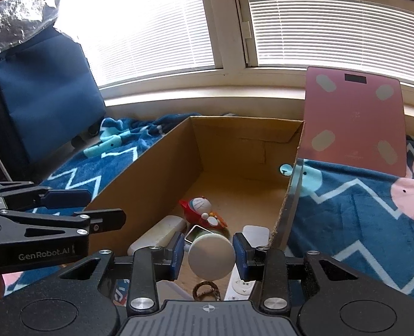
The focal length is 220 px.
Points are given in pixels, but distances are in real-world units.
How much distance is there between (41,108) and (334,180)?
819mm

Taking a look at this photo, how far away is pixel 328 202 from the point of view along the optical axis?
34.8cm

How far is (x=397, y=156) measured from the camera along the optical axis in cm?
36.4

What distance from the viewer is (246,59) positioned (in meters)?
0.615

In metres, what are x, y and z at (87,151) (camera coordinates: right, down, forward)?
(-0.397, -0.059, 0.679)

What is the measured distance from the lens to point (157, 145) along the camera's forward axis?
0.354 m

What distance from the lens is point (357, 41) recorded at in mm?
435

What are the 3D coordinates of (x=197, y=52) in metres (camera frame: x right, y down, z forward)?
(-0.031, -0.384, 0.688)

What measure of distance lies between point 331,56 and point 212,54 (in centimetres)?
35.9

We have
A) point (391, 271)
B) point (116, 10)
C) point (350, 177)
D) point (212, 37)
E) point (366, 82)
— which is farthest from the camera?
point (116, 10)

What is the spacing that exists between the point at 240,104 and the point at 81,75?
0.584 meters

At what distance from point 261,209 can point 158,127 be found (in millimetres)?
468

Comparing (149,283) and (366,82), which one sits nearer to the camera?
(149,283)

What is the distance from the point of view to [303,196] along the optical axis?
370mm

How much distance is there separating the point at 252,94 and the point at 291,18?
0.835ft

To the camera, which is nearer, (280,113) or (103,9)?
(280,113)

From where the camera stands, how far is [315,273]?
0.224 ft

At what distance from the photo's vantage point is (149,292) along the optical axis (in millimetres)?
60

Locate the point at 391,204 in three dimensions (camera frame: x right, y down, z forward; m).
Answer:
(0.332, 0.058, 0.303)

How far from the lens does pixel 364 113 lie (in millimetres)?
417

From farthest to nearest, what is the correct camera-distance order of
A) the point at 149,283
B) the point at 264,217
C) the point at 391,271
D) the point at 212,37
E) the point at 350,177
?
the point at 212,37 > the point at 350,177 > the point at 264,217 > the point at 391,271 > the point at 149,283

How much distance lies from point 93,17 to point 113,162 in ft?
2.286

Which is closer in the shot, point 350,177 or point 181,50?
point 350,177
